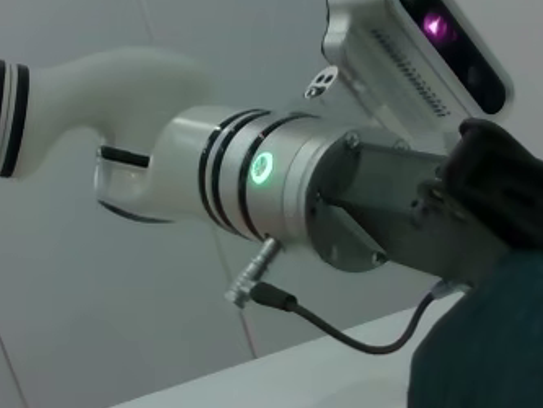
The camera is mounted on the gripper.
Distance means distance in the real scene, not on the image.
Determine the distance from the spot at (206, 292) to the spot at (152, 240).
0.11 metres
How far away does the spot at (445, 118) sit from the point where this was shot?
0.41 metres
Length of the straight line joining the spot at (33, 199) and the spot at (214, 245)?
0.26 metres
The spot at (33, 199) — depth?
1.36 metres
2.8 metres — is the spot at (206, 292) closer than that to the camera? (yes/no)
Yes
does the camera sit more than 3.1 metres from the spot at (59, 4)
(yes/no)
No
